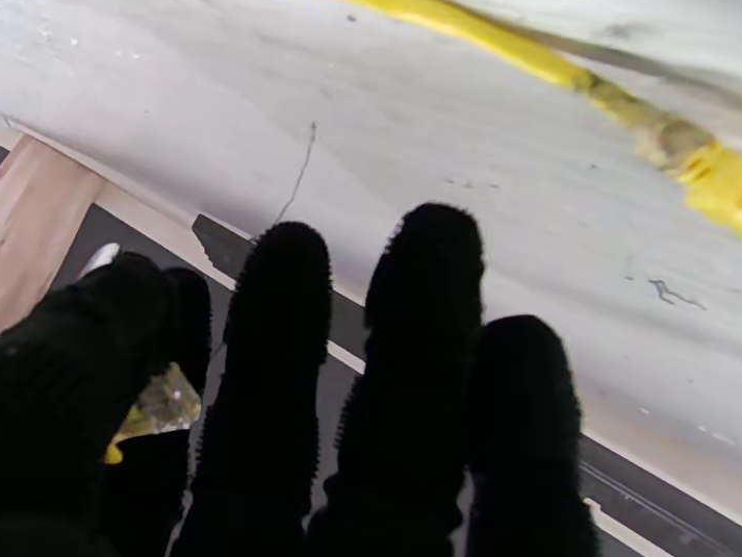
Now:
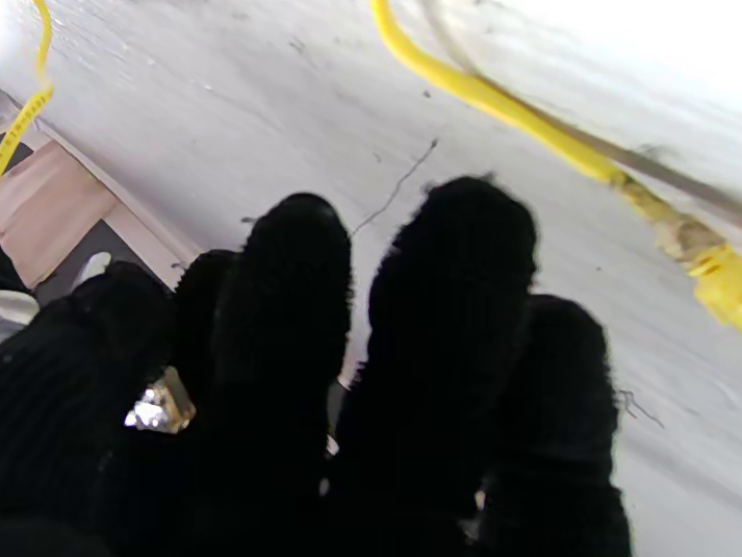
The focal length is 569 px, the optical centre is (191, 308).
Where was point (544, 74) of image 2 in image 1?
out of view
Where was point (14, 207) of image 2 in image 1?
[5, 213]
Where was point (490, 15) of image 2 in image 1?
out of view
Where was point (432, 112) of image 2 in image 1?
[364, 36]
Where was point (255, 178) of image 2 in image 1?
[216, 136]
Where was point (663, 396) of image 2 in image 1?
[698, 280]
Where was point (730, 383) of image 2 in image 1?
out of view
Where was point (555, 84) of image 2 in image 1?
out of view
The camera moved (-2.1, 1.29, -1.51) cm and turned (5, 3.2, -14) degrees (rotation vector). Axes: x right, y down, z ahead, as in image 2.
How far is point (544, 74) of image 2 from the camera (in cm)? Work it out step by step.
In image 1: out of view, so can't triangulate
Depth ≈ 12.5 cm
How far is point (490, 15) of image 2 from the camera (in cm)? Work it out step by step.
In image 1: out of view, so can't triangulate
Depth ≈ 12.3 cm
